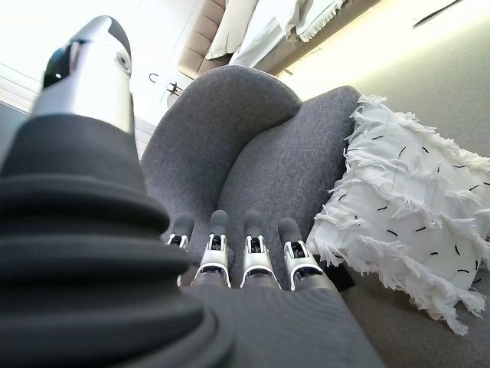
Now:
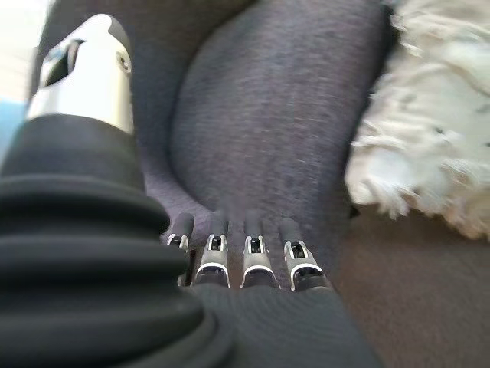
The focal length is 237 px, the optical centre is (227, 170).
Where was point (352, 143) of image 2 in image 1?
[314, 217]
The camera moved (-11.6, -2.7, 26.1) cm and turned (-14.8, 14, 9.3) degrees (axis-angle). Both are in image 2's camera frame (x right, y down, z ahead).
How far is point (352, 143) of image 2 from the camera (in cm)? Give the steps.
Match in image 1: (314, 217)
Lens distortion: small
Without the rotation = (314, 217) rotated by (14.8, -14, -9.3) degrees = (253, 145)
Disparity in x = 253 - 352 = -99 px
Pixels from centre = 253 - 227 = 26 px
Depth = (focal length * move right - pixels from centre * move ahead) / disparity = (237 * (-11.6) - 26 * 26.1) / (-99) = (-2749.2 - 678.6) / (-99) = -3427.8 / (-99) = 34.6 cm
